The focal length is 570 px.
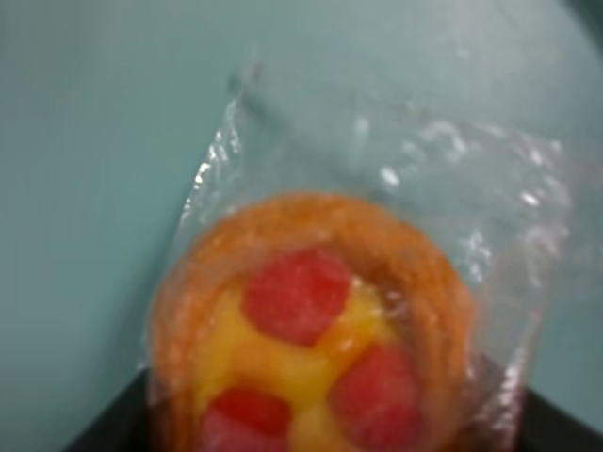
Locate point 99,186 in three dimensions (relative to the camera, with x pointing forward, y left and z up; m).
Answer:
(0.134, 0.047, 0.008)

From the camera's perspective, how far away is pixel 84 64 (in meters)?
0.134

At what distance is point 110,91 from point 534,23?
0.102 meters

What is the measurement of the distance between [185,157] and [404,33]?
0.060m

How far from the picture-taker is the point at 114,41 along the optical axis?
13.4 centimetres

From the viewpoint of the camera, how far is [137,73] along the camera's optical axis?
0.134 metres

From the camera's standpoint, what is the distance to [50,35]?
0.437ft

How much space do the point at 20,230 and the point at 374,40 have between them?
94mm

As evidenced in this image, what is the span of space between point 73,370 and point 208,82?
0.074 meters

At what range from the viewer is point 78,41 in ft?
0.438

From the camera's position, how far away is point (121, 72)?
0.134 m

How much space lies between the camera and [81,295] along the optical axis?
133mm

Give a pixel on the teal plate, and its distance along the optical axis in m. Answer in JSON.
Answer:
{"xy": [94, 141], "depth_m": 0.134}

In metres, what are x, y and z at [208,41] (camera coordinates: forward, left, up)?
(0.135, 0.021, 0.042)

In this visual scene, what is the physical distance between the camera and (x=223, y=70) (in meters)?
0.136
